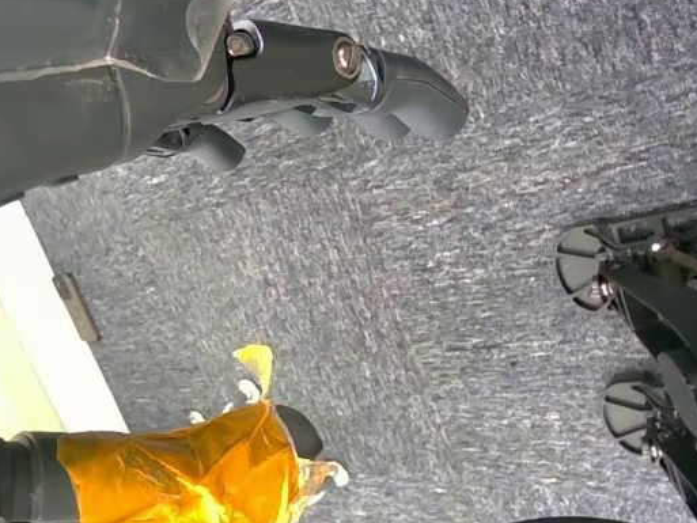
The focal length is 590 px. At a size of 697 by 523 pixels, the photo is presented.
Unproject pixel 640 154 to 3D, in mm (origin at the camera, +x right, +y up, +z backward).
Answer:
(214, 79, -445)

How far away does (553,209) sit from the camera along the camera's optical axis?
49.4 centimetres

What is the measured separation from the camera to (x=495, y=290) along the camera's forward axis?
0.55 meters

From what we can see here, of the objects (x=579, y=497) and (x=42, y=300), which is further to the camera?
(x=42, y=300)

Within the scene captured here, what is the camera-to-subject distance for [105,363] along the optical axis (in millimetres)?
977

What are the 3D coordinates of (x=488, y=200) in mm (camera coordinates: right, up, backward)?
(120, 53, -519)

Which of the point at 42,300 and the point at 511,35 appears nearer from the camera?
the point at 511,35

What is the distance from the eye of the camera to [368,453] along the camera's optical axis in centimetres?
72.7

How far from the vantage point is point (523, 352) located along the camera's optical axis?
1.852 ft

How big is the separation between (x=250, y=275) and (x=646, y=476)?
1.511ft

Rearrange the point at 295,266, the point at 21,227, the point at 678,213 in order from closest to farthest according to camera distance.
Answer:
the point at 678,213
the point at 295,266
the point at 21,227

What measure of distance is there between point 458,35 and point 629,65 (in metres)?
0.13

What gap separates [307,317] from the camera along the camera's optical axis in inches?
27.09

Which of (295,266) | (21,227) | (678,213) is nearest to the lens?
(678,213)

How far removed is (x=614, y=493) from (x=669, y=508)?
46 mm

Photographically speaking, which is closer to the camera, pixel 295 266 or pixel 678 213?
pixel 678 213

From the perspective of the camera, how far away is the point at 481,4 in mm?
457

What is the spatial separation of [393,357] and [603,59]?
355 millimetres

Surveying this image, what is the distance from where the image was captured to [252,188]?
65.1 cm

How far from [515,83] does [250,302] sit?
16.06 inches

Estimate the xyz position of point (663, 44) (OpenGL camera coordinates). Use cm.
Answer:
(21.3, 14.7, -41.1)

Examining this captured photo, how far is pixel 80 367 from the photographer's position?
3.176 ft

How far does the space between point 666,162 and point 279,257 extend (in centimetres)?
39.3
